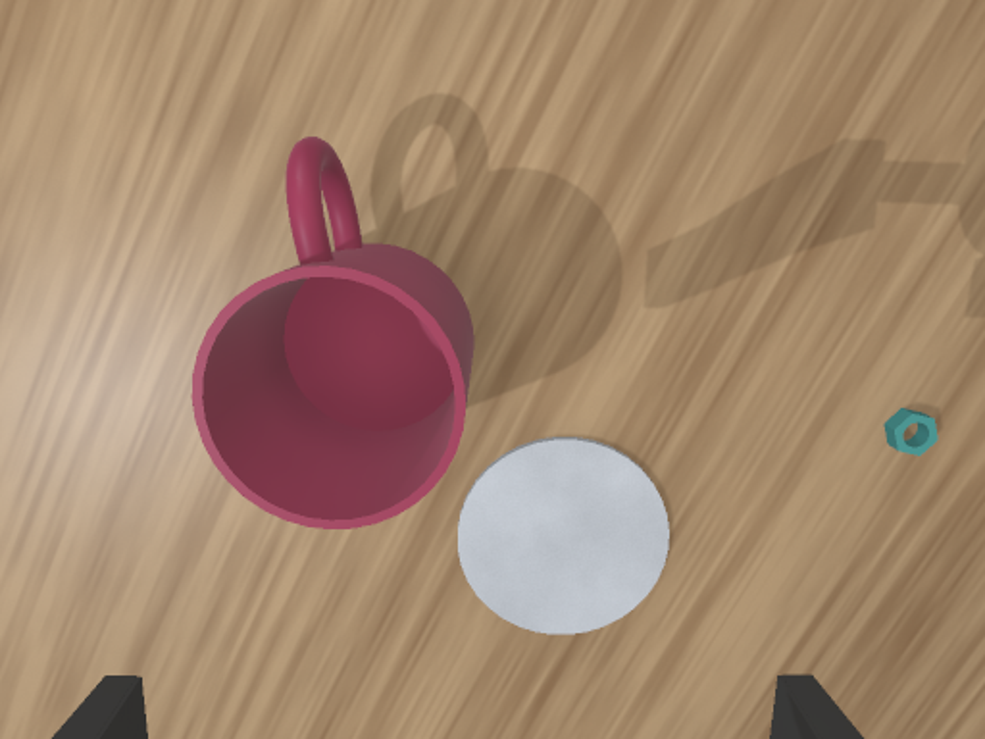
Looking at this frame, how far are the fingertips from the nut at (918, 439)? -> 25.1cm
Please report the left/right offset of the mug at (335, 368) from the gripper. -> Left 5.2cm
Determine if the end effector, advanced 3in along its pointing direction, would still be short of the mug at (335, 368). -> Yep
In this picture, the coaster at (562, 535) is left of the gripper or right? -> Right
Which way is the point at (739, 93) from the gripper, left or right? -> Right
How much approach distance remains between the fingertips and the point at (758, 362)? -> 17.9cm
